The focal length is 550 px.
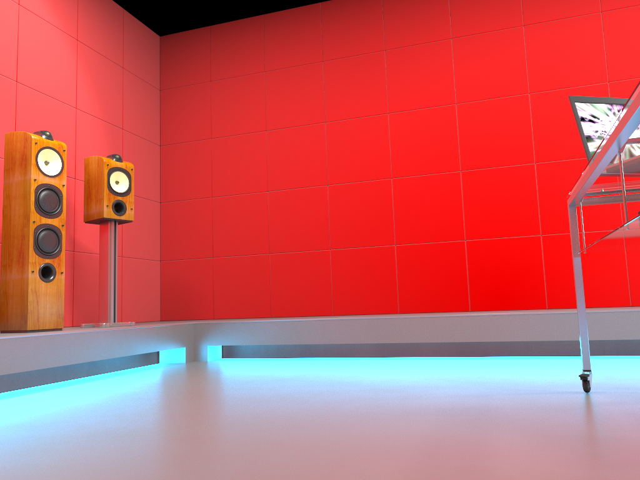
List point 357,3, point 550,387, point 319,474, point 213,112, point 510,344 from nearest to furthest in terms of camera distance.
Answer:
point 319,474
point 550,387
point 510,344
point 357,3
point 213,112

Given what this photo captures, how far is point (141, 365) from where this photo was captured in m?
3.39

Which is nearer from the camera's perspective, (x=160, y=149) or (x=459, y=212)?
(x=459, y=212)

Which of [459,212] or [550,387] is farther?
[459,212]

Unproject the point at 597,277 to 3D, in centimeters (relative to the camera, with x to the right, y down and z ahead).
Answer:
(182, 24, 363)

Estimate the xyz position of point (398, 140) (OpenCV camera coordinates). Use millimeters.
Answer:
(586, -744, 4139)

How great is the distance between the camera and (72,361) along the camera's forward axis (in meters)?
2.59

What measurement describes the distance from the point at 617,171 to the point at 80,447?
164cm

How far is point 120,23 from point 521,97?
3119 millimetres

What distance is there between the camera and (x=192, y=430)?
5.03 ft

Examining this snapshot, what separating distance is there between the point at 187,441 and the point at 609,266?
3150 mm

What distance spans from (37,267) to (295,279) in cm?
195

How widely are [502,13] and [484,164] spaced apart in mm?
1106

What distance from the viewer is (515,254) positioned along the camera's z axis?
3.80 m

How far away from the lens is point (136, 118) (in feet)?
14.8

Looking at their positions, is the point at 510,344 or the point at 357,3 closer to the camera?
the point at 510,344

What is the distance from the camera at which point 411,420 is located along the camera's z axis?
1.56 meters

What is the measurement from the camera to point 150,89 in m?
4.72

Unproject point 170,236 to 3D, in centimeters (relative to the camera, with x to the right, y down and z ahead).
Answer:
(-126, -3, 467)

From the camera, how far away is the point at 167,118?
15.7ft

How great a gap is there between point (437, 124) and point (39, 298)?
9.31 ft

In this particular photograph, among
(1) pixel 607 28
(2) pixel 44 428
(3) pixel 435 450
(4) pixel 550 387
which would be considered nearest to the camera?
(3) pixel 435 450

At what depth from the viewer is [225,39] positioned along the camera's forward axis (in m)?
4.69
